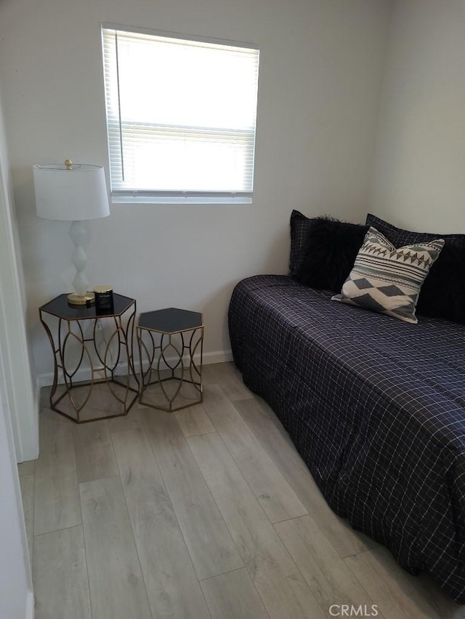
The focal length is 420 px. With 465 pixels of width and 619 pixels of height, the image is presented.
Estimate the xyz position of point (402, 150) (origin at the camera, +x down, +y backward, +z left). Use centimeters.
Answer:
(-99, -264, -106)

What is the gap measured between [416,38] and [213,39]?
46.6 inches

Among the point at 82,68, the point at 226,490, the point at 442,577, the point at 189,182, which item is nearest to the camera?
the point at 442,577

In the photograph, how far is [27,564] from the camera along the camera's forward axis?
127 cm

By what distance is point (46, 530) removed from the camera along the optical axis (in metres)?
1.56

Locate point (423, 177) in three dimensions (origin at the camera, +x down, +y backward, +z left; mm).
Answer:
(-787, -2520, -1140)

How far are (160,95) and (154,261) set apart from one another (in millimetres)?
920

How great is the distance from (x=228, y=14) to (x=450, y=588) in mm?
2733

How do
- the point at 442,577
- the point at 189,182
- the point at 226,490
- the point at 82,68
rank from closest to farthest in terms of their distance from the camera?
the point at 442,577
the point at 226,490
the point at 82,68
the point at 189,182

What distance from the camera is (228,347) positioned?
291 centimetres

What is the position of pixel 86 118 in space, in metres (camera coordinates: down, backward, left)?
(-0.99, -2.20, 0.76)

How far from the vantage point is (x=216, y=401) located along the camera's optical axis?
2.44 m

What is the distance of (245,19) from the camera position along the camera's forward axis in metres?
2.33

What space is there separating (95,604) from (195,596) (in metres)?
0.31

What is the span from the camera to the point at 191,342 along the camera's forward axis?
258cm

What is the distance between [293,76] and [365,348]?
5.69ft

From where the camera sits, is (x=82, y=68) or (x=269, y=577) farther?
(x=82, y=68)

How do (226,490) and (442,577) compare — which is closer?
(442,577)

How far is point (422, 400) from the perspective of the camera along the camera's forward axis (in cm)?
141

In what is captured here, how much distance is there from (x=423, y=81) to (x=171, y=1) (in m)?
1.47

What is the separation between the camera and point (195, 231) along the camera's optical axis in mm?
2586

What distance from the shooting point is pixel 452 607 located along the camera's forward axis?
133 centimetres

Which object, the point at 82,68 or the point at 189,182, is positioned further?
the point at 189,182
